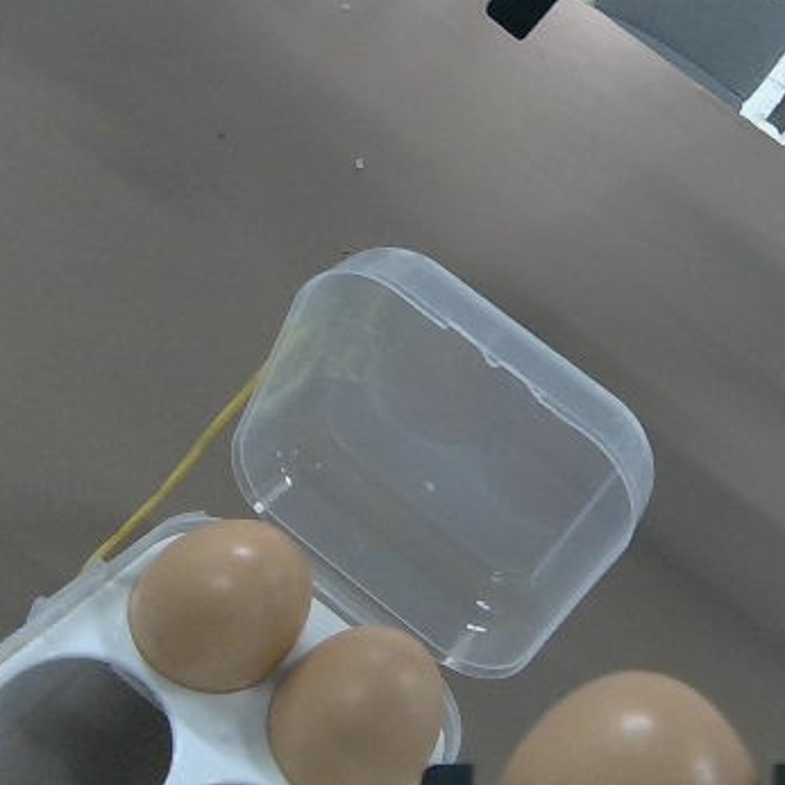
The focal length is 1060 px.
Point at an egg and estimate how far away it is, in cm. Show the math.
Position in the image: (223, 595)
Endpoints: (161, 554), (285, 653)
Size in pixels = √((285 - 161)² + (653 - 554)²) = 159 px
True size ≈ 3.9 cm
Depth = focal length × true size / size in pixels = 1060 × 3.9 / 159 = 26.0 cm
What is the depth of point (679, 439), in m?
0.544
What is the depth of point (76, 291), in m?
0.393
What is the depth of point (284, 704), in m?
0.243
